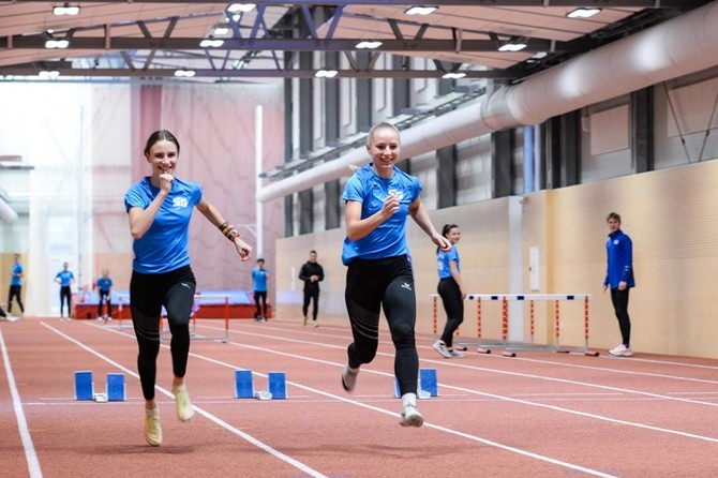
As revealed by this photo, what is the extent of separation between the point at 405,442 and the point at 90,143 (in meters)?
43.9

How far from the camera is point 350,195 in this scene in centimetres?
823

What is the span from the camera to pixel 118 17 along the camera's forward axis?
22734 mm

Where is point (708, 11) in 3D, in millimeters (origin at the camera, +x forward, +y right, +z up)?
(17641, 4573, 2976)

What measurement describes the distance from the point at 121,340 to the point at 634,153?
1049cm

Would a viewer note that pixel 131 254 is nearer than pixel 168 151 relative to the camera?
No

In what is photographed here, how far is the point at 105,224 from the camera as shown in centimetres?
5119

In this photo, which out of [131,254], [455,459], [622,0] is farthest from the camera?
[131,254]

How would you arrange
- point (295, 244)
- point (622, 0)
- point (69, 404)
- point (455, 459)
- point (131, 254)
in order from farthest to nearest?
point (131, 254), point (295, 244), point (622, 0), point (69, 404), point (455, 459)

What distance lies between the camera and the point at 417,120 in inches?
1288

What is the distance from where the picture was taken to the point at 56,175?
51.5 meters

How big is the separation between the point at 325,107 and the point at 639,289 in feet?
76.3

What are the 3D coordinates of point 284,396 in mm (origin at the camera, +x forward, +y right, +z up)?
(11992, -662, -1395)

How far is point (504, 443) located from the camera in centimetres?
845

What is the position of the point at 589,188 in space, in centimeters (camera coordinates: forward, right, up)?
(2320, 397, 88)

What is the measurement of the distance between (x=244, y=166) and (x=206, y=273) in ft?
15.0

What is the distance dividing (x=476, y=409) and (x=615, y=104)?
44.5ft

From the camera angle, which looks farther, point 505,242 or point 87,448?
point 505,242

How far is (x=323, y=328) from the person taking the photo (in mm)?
35156

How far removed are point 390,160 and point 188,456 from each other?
7.06 feet

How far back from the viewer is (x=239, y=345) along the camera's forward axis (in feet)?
78.9

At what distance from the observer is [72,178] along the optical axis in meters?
51.3

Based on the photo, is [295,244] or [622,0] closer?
[622,0]
